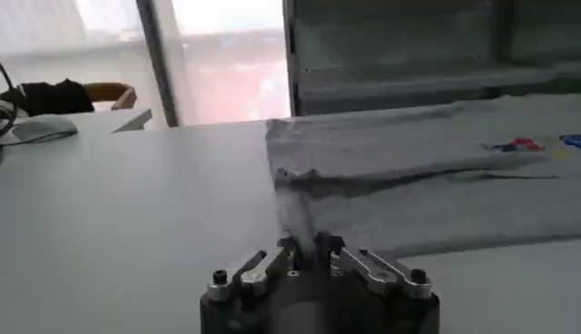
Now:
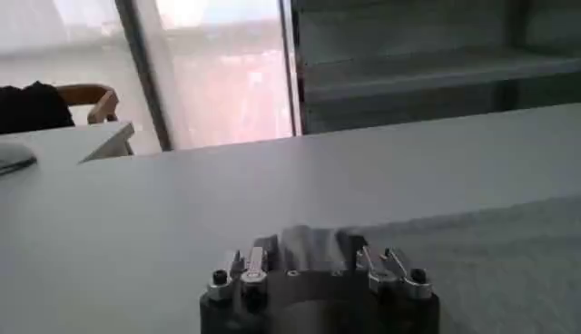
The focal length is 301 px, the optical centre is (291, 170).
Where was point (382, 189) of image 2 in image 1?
[328, 147]
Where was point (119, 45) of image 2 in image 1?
[139, 49]
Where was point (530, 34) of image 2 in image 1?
[513, 48]
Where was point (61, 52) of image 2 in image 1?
[88, 53]
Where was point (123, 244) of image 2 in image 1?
[144, 175]
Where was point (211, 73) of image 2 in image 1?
[221, 77]
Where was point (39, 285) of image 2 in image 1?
[90, 193]
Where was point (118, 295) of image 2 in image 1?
[141, 197]
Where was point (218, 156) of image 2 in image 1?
[215, 129]
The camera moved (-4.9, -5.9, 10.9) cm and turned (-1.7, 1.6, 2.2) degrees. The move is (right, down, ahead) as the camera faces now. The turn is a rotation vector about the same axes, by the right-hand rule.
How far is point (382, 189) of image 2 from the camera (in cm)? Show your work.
In image 1: (328, 147)
Lens distortion: small
Without the rotation = (328, 147) rotated by (1.7, -1.6, -2.2) degrees = (319, 137)
Disparity in x = 319 - 382 = -63 px
Pixels from centre = 319 - 291 = 28 px
Depth = (focal length × move right - pixels from centre × move ahead) / disparity = (301 × (-4.9) - 28 × 10.9) / (-63) = (-1474.9 - 305.2) / (-63) = -1780.1 / (-63) = 28.3 cm
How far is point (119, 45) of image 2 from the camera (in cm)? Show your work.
In image 1: (139, 49)
Lens distortion: small
Without the rotation = (139, 49) rotated by (1.7, -1.6, -2.2) degrees = (121, 43)
Disparity in x = 121 - 119 = 2 px, too small to triangulate
Depth by eye ≈ 140.6 cm
